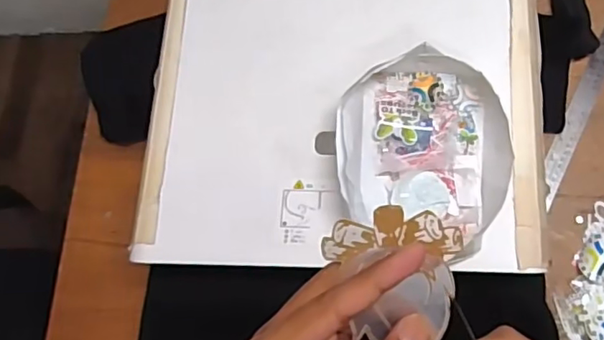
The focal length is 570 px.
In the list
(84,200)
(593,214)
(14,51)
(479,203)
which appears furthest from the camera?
(14,51)

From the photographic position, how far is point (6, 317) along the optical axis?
1621 millimetres

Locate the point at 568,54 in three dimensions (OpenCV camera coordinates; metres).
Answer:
(0.354, -0.152, 0.707)

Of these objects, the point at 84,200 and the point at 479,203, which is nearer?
the point at 479,203

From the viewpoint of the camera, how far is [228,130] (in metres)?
0.599

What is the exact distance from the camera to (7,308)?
1626 millimetres

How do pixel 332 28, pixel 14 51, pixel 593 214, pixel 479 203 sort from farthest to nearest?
pixel 14 51
pixel 593 214
pixel 332 28
pixel 479 203

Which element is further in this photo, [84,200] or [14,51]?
[14,51]

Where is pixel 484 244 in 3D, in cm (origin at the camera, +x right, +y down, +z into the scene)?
(17.3, 6.9, 52.7)

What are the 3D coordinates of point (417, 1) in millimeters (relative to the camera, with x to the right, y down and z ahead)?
(125, -182, 590)

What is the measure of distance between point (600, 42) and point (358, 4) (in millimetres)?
361

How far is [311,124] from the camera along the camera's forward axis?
0.584 m

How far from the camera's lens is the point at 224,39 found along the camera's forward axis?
62.0 cm

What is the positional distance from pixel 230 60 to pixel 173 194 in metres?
0.149

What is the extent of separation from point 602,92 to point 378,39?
32.8cm

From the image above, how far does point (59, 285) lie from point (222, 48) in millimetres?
362

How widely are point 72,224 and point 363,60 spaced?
43.0 cm

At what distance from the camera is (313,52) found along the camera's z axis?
1.964 ft

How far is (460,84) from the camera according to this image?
1.819 ft

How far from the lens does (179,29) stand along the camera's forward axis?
63.9 centimetres

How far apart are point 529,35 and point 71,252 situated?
604 millimetres

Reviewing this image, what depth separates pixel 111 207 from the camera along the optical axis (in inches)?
30.89

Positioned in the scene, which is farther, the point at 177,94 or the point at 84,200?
the point at 84,200
